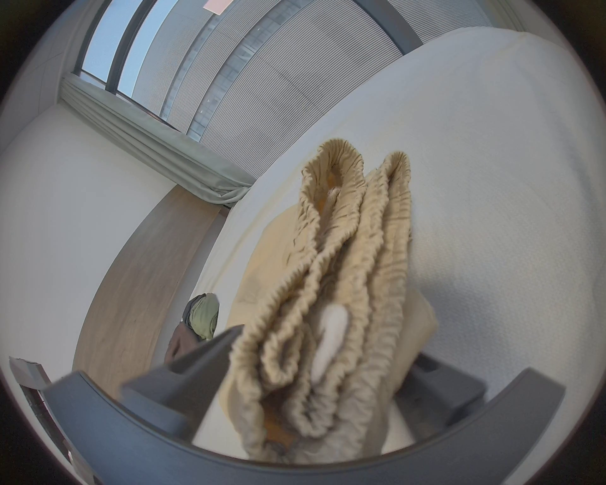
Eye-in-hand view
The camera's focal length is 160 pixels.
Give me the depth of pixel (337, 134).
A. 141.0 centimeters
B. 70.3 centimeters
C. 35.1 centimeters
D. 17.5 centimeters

C

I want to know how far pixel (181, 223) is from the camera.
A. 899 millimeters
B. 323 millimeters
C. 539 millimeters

A

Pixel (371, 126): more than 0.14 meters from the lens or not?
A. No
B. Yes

B

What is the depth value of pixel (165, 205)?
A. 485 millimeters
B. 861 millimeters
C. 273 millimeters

B

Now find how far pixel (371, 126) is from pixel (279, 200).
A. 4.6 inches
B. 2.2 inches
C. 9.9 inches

C

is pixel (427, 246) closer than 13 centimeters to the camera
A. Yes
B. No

A

